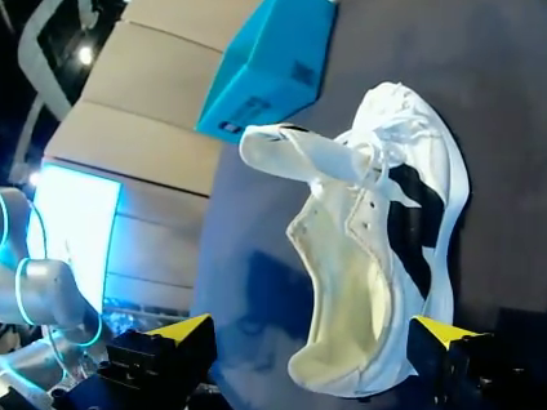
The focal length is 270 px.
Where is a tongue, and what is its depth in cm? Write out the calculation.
Location: (261, 143)
Edges: (241, 138), (364, 173)
Span in the image = sqrt((364 - 241)**2 + (173 - 138)**2) = 128 px
Physical span ~ 8.3 cm
Distance = focal length * physical span / span in the image = 270 * 8.3 / 128 = 17.5 cm
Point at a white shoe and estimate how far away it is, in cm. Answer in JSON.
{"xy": [369, 234], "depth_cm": 15.8}
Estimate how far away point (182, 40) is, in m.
1.82
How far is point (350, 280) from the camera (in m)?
0.21
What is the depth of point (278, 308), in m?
0.41
